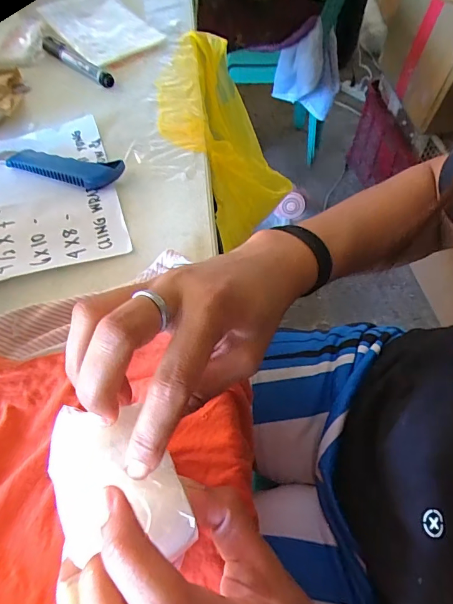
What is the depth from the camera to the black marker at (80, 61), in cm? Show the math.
Edge pixels: (42, 39), (113, 85)
Real size across the line of sight ≈ 11.2 cm
Size in pixels = √((113 - 42)² + (85 - 39)²) = 85 px
Focal length ≈ 410 px
Depth = focal length · real size / size in pixels = 410 · 11.2 / 85 = 54.0 cm
